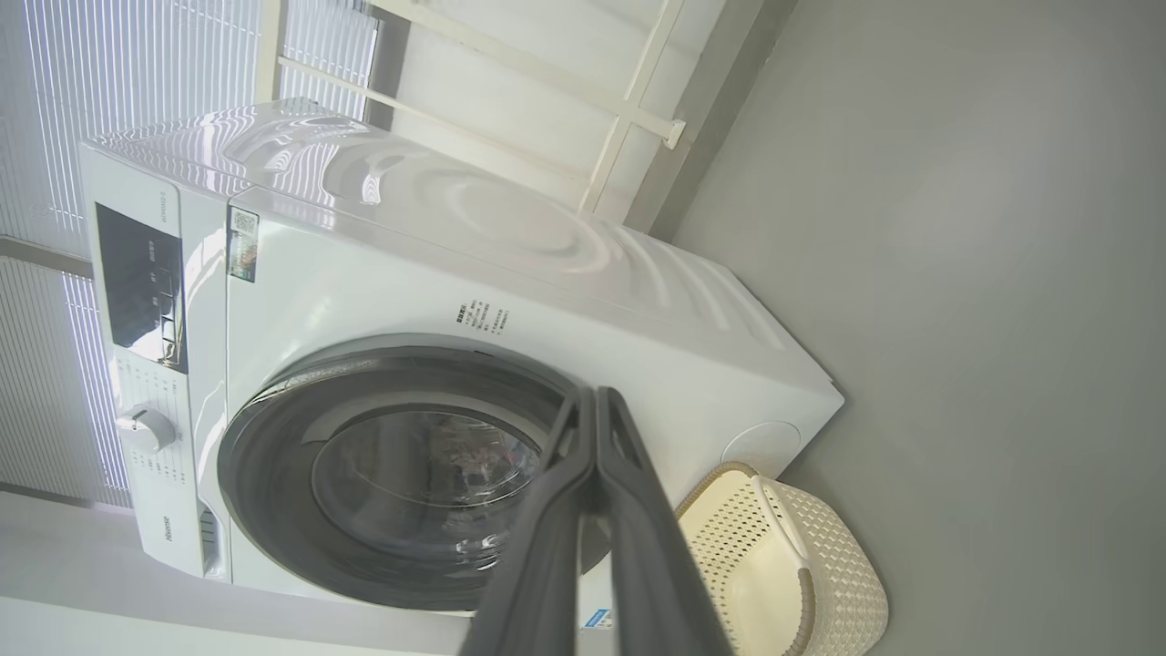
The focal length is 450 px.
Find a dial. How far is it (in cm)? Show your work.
Location: (146, 428)
Endpoints: (122, 437), (170, 421)
Apparent span = √((170 − 122)² + (437 − 421)²) = 51 px
Actual span ≈ 5.7 cm
Distance = focal length × actual span / apparent span = 450 × 5.7 / 51 = 50.3 cm
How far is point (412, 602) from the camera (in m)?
0.644
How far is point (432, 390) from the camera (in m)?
0.454
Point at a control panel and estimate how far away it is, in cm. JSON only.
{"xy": [141, 292], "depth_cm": 40.6}
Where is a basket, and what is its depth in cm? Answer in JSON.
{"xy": [819, 583], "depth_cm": 40.9}
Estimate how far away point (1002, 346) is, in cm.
43.1
